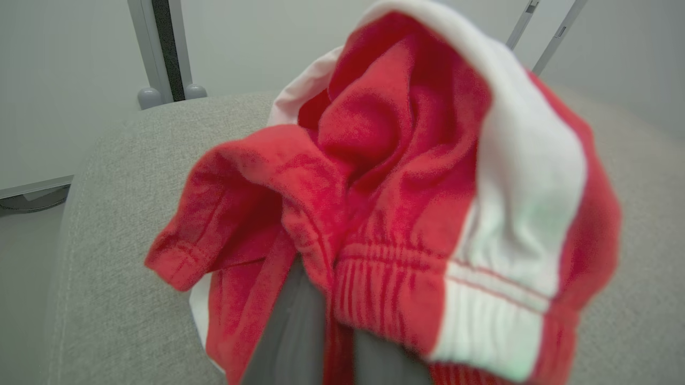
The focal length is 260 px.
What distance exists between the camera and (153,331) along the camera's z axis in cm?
11.6

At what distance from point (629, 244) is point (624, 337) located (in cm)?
9.6

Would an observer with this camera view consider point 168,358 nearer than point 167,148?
Yes

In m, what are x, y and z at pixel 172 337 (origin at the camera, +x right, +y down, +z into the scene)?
(-0.075, 0.066, 0.114)

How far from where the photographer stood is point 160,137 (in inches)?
8.45

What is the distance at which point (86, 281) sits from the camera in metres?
0.134

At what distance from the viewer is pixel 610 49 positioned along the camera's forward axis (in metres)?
0.661

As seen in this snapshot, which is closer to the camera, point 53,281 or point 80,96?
point 53,281

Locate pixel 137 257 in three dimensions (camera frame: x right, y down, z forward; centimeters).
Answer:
(-11.1, 3.7, 14.0)

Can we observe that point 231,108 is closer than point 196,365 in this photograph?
No

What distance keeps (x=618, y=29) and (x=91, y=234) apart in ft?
3.647

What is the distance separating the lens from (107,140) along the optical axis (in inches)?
8.75

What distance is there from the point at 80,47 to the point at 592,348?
26.38 inches

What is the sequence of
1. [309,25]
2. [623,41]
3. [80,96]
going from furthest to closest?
[623,41] > [309,25] > [80,96]

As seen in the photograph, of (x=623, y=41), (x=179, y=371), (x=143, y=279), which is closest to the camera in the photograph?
(x=179, y=371)

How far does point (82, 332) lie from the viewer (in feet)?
0.386

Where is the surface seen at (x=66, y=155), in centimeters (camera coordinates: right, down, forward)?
(-51.3, -6.7, 46.8)

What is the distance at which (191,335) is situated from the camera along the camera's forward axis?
115 mm

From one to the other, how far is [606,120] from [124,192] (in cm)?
66.7

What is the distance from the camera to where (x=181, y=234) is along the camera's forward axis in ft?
0.321

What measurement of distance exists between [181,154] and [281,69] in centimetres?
44.9

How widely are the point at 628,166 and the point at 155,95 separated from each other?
733 millimetres

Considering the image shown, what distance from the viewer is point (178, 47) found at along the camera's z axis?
0.454m
